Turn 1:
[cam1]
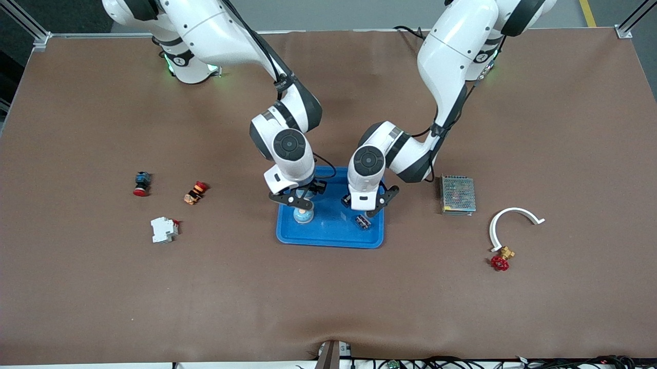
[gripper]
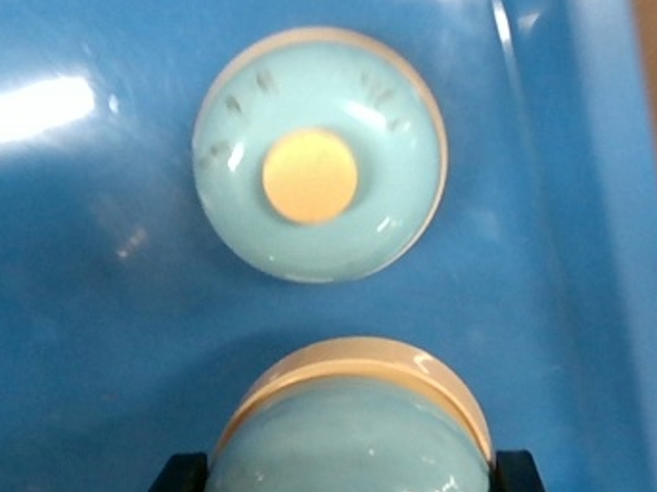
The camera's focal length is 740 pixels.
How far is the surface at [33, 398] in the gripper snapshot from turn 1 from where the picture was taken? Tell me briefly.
Around 220 mm.
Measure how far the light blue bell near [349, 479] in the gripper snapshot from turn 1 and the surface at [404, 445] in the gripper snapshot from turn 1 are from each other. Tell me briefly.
roughly 11 mm
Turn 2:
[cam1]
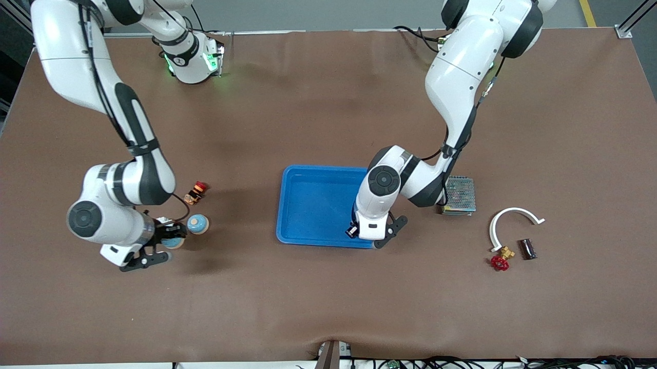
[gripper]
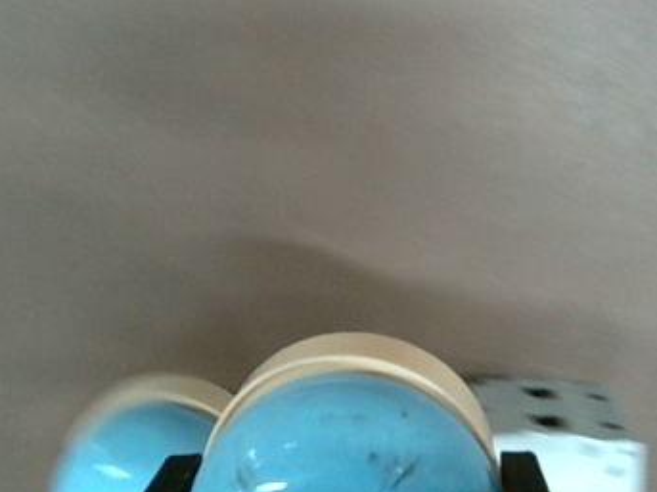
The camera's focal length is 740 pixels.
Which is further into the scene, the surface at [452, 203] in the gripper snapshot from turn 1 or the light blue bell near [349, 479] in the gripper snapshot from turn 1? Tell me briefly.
The surface at [452, 203] in the gripper snapshot from turn 1 sits farther back.
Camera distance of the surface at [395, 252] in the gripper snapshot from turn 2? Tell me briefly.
Maybe 217 mm.
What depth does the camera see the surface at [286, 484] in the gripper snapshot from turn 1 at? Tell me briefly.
131 mm, roughly.
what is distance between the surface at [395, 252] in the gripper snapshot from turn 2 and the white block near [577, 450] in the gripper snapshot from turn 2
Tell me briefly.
roughly 74 mm
